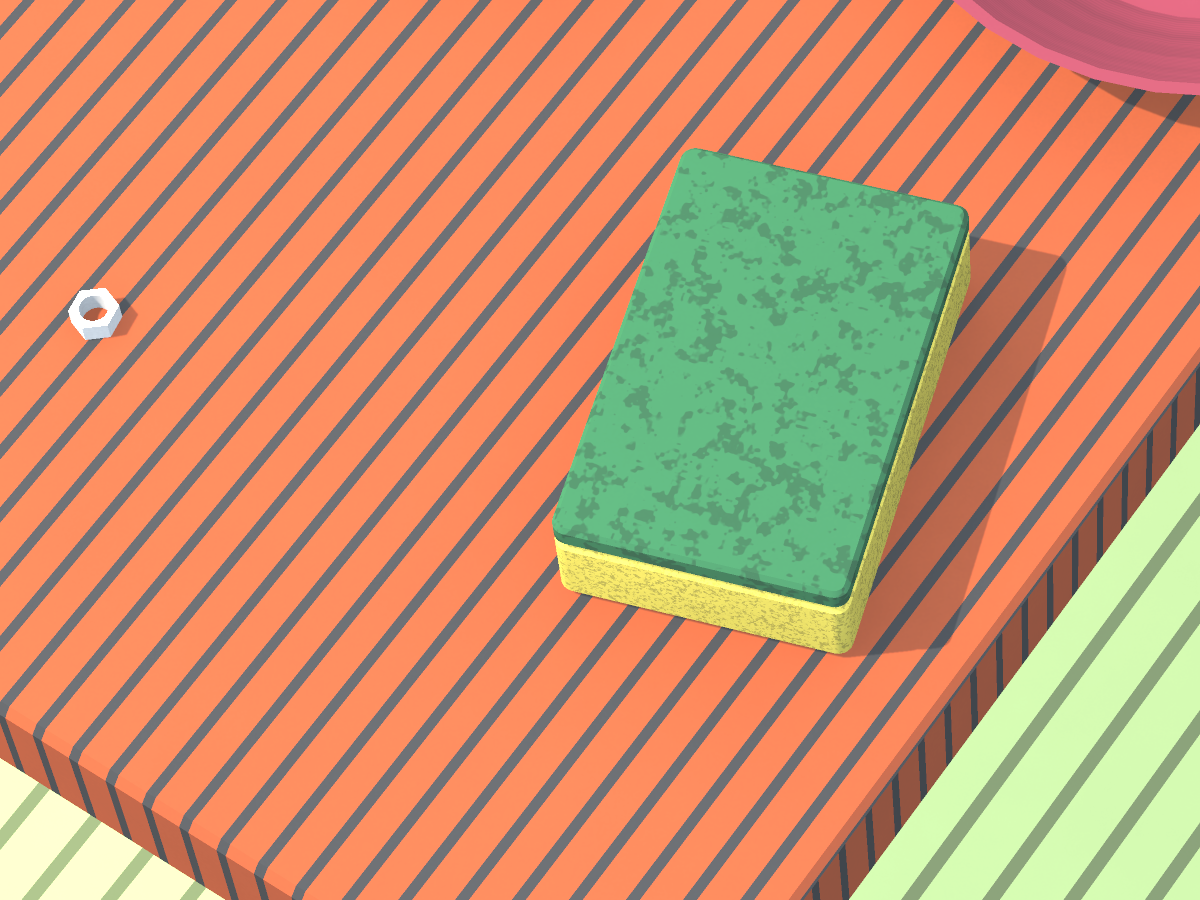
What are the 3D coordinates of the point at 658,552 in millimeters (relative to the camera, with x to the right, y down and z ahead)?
(12, 21, 1121)

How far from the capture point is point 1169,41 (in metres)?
1.196

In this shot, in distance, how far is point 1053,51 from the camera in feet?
3.870

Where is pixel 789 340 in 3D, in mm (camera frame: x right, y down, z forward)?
(40, -23, 1144)

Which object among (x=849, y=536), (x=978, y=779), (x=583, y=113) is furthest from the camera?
(x=978, y=779)

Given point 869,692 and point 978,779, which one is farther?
point 978,779

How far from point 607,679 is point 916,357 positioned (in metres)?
0.093

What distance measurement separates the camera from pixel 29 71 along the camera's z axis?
1225 millimetres

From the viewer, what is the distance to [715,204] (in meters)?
1.162

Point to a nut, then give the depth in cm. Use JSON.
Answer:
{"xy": [89, 303], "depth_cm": 119.0}

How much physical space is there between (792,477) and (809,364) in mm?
27

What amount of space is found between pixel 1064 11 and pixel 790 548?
15.4 cm

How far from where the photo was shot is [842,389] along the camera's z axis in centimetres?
113.7

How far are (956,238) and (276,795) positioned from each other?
184 mm

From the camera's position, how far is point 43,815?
2048 mm

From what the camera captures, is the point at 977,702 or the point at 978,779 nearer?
the point at 977,702

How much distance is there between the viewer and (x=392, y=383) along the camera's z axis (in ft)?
3.863

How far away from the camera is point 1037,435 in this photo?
3.804ft
